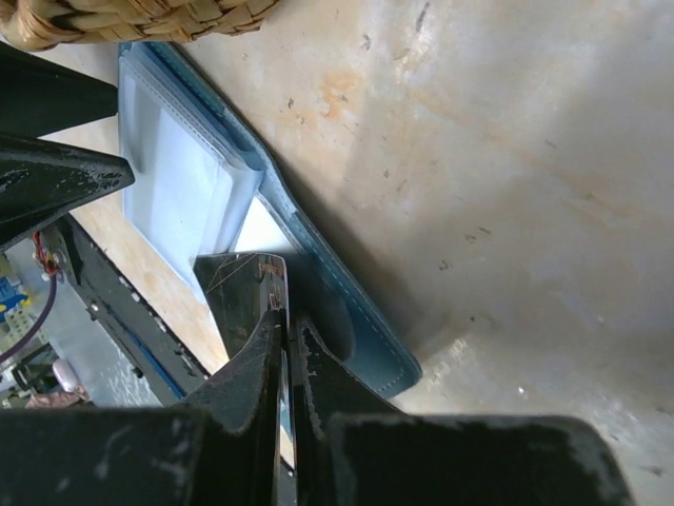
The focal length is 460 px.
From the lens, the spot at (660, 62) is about 7 centimeters away.
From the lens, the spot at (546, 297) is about 10 centimeters away.
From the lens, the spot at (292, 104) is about 13 centimeters away.
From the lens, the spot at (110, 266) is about 33 centimeters away.
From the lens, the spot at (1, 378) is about 262 centimeters away.
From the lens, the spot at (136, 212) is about 20 centimeters away.
